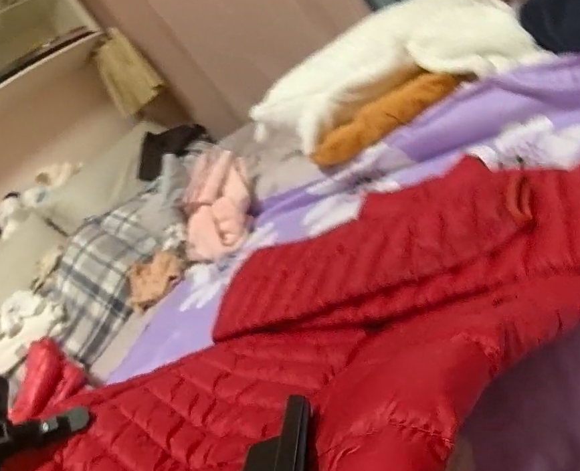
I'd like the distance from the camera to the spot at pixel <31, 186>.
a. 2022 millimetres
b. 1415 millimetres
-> b
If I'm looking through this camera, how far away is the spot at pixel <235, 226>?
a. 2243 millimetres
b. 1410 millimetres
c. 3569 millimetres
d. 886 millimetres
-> d
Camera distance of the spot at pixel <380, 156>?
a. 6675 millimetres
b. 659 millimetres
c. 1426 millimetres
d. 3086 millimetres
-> b
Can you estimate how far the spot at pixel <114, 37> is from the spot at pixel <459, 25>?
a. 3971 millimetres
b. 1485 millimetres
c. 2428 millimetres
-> b
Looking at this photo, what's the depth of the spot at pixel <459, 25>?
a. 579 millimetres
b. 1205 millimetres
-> a
